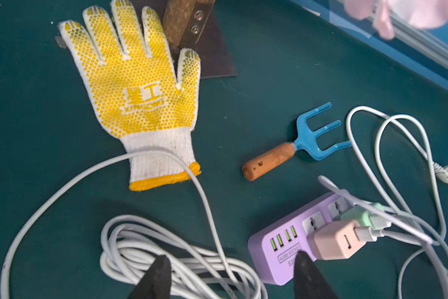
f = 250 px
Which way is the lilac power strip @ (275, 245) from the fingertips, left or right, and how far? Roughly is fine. Should be 0.05 m to the right.
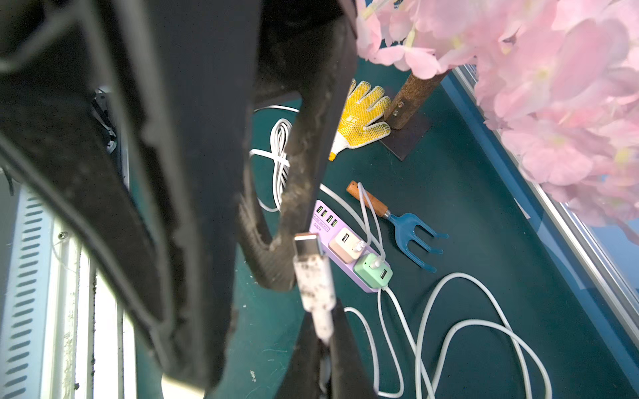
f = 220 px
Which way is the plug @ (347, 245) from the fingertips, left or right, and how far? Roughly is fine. Should be 0.04 m to the right.
